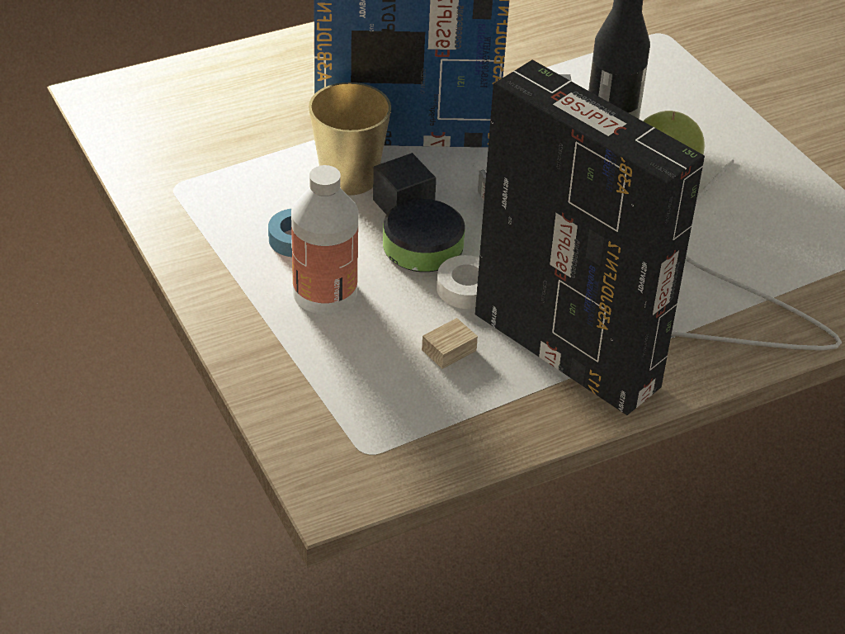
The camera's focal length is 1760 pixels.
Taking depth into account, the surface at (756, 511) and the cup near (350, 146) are 3 feet apart.
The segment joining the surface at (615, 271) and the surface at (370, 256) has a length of 1 foot.
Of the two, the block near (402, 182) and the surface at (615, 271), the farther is the block near (402, 182).
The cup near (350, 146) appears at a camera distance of 6 feet.
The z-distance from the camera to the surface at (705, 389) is 6 feet.
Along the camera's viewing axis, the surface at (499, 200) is 5 feet out.
